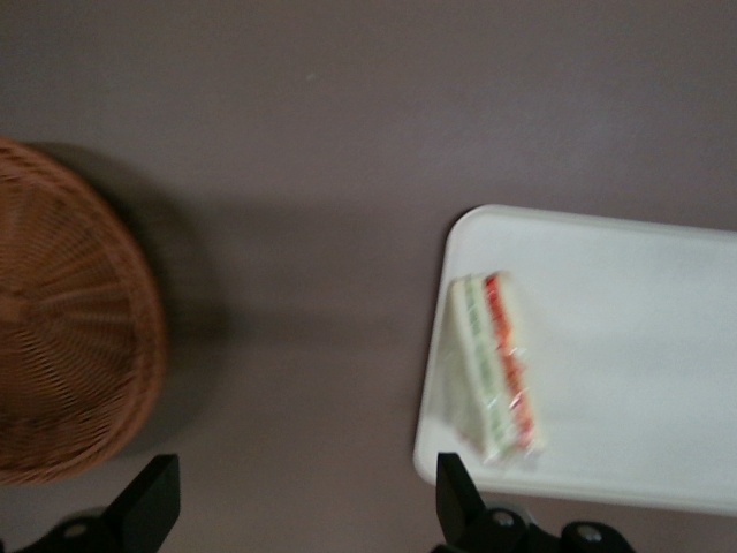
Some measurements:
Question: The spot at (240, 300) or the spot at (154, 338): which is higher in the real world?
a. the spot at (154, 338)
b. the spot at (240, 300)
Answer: a

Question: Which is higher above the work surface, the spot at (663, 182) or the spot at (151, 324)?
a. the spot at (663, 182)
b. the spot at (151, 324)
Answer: b

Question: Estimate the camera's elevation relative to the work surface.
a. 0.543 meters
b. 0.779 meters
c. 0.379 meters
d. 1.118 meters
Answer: c

